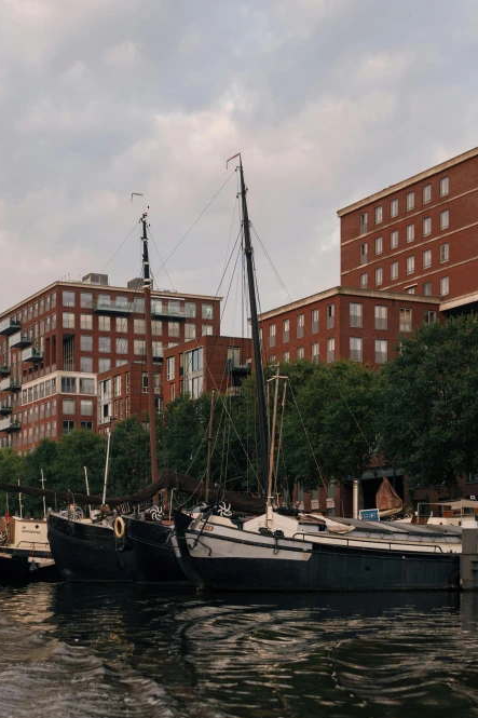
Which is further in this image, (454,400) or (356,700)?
(454,400)

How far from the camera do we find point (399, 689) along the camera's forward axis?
64.1ft

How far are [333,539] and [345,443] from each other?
115 feet

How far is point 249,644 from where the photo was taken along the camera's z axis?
87.5 ft

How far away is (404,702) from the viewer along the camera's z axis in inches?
719

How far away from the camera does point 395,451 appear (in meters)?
70.2

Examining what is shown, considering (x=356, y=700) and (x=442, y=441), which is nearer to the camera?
(x=356, y=700)

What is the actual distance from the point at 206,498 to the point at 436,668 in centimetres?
2822

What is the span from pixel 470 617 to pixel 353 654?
1126 cm

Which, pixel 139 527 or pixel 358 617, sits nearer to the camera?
pixel 358 617

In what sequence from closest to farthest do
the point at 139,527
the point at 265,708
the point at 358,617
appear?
the point at 265,708
the point at 358,617
the point at 139,527

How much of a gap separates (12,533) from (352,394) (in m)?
28.6

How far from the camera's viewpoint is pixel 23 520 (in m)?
62.4

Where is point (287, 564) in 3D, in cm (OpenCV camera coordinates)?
(194, 819, 4266)

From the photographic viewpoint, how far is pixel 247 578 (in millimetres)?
42748

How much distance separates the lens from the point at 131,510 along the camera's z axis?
65.9 meters

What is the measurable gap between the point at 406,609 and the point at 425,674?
15.9 m

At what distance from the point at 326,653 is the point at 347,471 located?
55535mm

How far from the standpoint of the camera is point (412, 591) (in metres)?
43.8

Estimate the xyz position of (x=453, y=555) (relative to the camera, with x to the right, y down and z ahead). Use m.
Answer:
(9.01, 8.24, 44.76)

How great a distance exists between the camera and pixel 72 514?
57339mm

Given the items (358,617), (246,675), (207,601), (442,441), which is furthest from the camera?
(442,441)

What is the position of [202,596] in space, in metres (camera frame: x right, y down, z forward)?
(-1.47, 9.51, 42.74)
